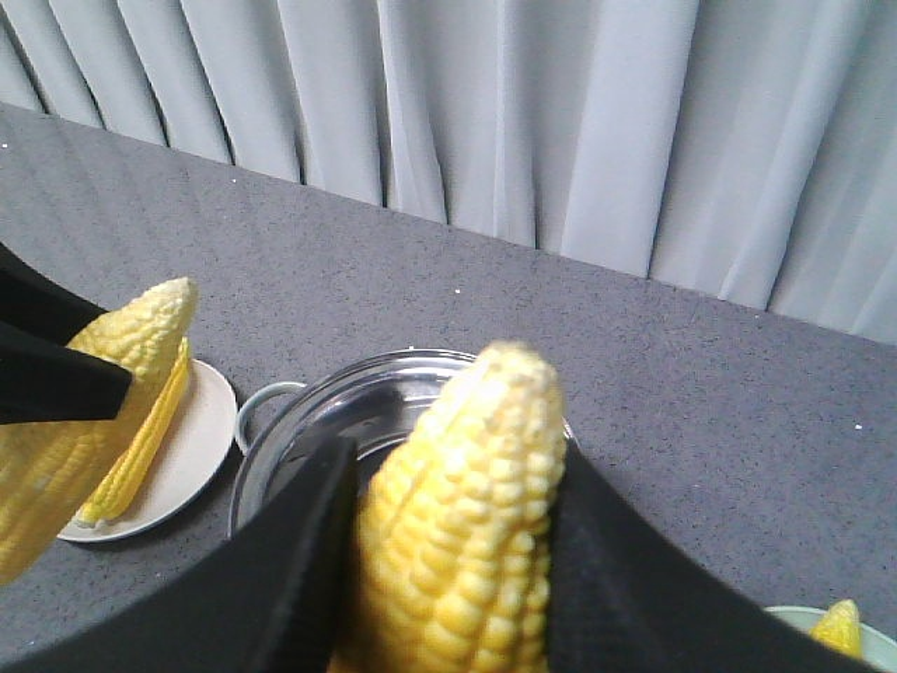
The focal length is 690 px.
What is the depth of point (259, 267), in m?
0.823
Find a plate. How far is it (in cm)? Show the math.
Pixel: (198, 440)
Endpoints: (109, 540), (228, 384)
Apparent size = sqrt((228 - 109)^2 + (540 - 384)^2) = 196 px
Actual size: about 16.6 cm
Distance from the camera = focal length * actual size / apparent size = 690 * 16.6 / 196 = 58.4 cm
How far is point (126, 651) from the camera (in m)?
0.060
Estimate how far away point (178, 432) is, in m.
0.653
